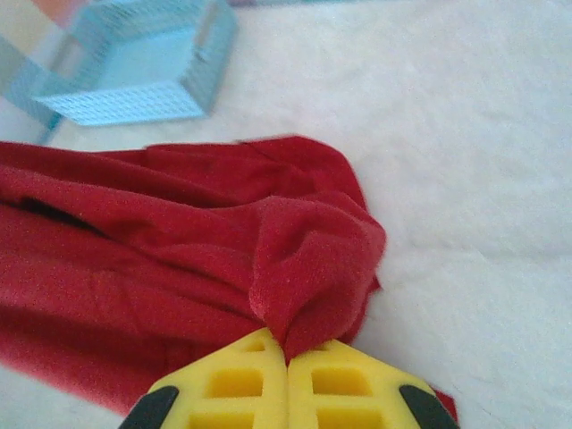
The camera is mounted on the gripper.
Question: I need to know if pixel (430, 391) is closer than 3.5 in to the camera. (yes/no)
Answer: Yes.

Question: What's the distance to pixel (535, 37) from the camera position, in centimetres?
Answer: 38.5 cm.

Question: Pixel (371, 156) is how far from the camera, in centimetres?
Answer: 39.6 cm.

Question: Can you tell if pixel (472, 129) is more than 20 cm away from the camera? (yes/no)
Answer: Yes.

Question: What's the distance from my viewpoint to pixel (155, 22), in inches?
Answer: 24.0 in.

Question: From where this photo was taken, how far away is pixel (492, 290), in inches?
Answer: 12.0 in.

